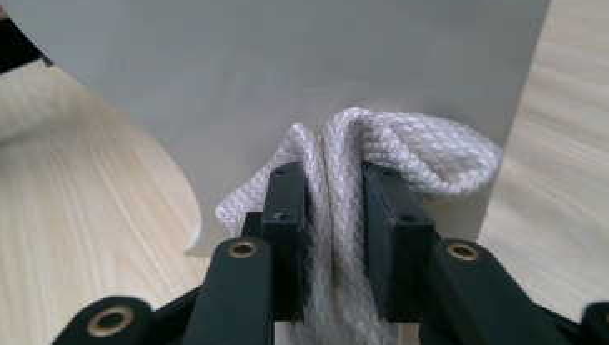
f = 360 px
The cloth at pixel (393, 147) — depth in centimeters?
9.1 cm
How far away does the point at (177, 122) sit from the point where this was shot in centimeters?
10.8 cm
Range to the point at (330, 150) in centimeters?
9.2 cm
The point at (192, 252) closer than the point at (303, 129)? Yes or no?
no
